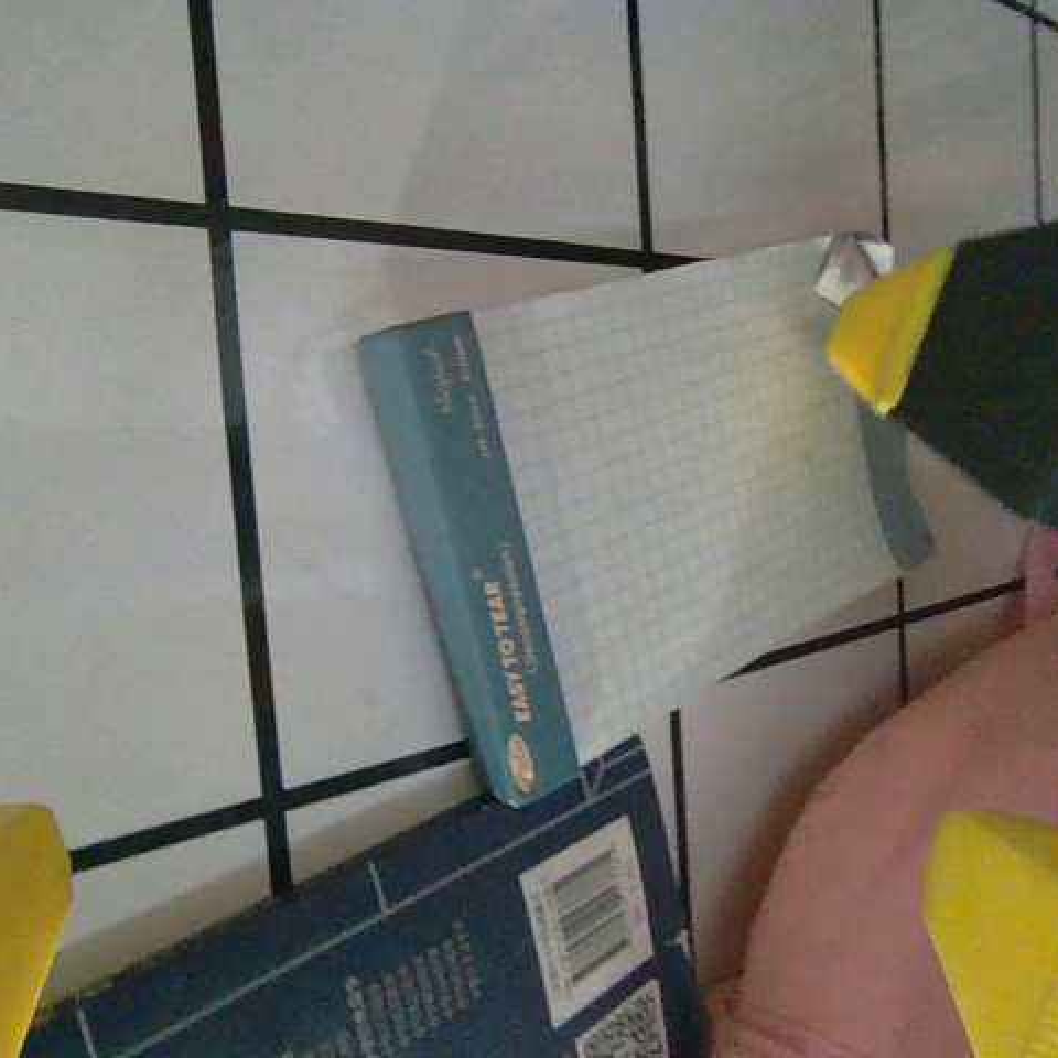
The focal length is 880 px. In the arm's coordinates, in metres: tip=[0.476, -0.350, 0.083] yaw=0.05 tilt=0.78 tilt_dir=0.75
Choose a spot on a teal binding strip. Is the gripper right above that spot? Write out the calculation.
Teal binding strip: at (474, 563)
Where the gripper would land: (253, 739)
Error right in the picture: about 0.037 m
Error up in the picture: about 0.029 m
Picture right, in the arm's axes = (cos(yaw), sin(yaw)) = (cos(0.05), sin(0.05)) = (0.999, 0.050)
Picture up, in the arm's axes = (-sin(yaw), cos(yaw)) = (-0.050, 0.999)
Move = error right * picture right + error up * picture up = 0.037 * (0.999, 0.050) + 0.029 * (-0.050, 0.999) = (0.036, 0.031) m
New position = tip + move = (0.476, -0.350) + (0.036, 0.031) = (0.512, -0.319) m
Length of the move = sqrt(0.036^2 + 0.031^2) = 0.048 m
Lined up (within 0.02 m)? 0.048 >= 0.02, so no
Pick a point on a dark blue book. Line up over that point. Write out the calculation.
Dark blue book: at (444, 970)
Where the gripper would land: (253, 739)
Error right in the picture: about 0.032 m
Error up in the picture: about -0.045 m
Picture right, in the arm's axes = (cos(yaw), sin(yaw)) = (cos(0.05), sin(0.05)) = (0.999, 0.050)
Picture up, in the arm's axes = (-sin(yaw), cos(yaw)) = (-0.050, 0.999)
Move = error right * picture right + error up * picture up = 0.032 * (0.999, 0.050) + (-0.045) * (-0.050, 0.999) = (0.034, -0.043) m
New position = tip + move = (0.476, -0.350) + (0.034, -0.043) = (0.510, -0.393) m
Length of the move = sqrt(0.034^2 + (-0.043)^2) = 0.055 m
Lined up to begin with (within 0.02 m)? 0.055 >= 0.02, so no
